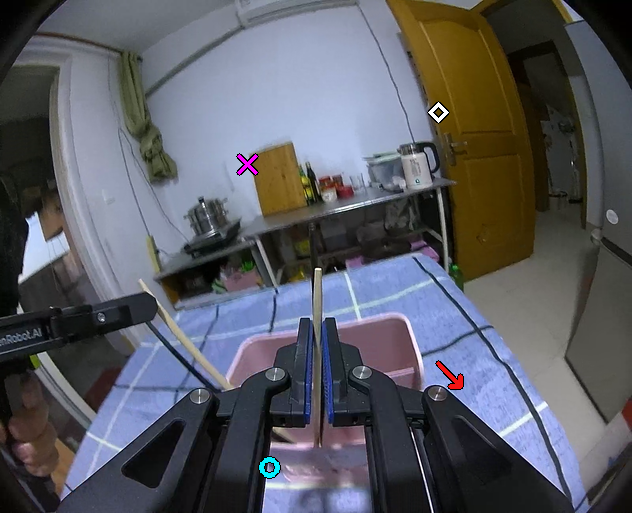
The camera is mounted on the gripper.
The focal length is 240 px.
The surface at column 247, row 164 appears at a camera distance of 1504 mm.
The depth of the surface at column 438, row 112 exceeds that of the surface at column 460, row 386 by 800 mm.
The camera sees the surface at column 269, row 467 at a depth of 201 mm.
